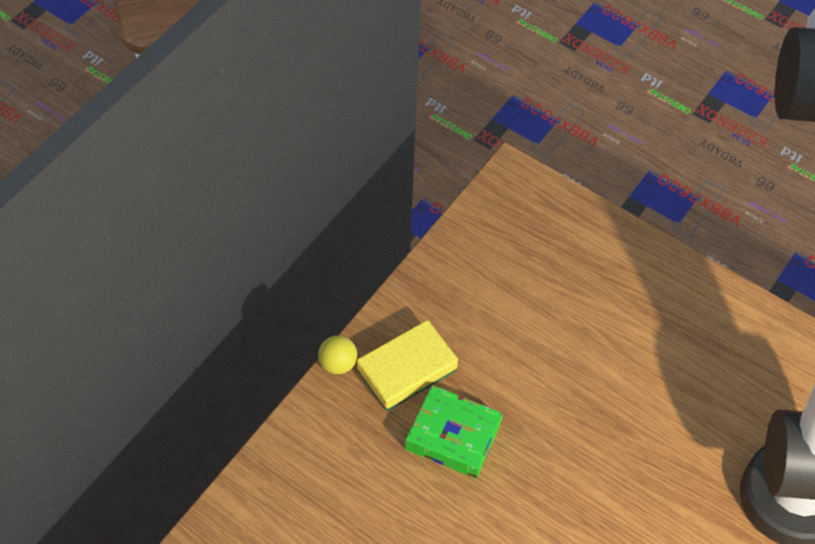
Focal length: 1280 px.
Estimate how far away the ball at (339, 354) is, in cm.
141.5
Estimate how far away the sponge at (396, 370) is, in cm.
145.5
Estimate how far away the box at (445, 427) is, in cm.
137.7
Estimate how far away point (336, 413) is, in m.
1.41
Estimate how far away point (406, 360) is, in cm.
141.5
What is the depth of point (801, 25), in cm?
255.5
